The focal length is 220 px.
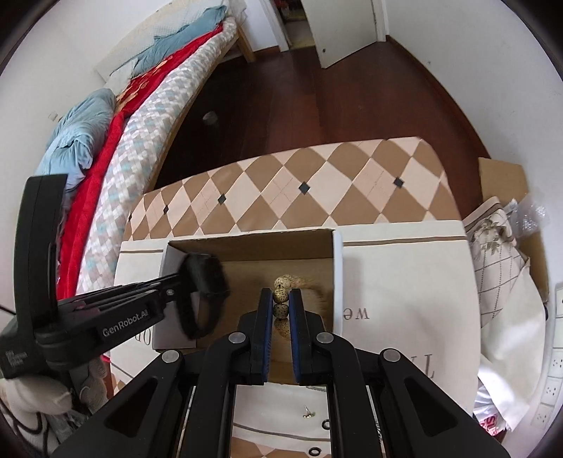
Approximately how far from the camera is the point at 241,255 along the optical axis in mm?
240

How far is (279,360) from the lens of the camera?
205 mm

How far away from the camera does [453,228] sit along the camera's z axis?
0.640 feet

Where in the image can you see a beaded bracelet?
(282, 294)

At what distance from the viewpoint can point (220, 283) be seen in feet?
0.652

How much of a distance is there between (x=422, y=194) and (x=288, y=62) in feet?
5.434

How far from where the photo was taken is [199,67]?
69.8 cm

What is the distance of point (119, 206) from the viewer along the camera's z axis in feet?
1.394

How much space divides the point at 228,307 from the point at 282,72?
1595 mm

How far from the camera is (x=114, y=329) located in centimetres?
8.3

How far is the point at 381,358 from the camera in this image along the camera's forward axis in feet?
0.197

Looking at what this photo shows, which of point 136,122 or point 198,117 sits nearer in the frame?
point 136,122

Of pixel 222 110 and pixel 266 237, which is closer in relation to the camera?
pixel 266 237

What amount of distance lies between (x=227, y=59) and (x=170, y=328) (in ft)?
7.140

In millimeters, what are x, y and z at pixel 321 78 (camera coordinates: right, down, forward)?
(256, -1002, 1060)

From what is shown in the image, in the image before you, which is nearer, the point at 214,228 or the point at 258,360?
the point at 258,360

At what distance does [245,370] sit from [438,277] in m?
0.219

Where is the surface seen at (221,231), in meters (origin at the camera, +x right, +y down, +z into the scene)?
(-0.080, -0.011, 0.287)
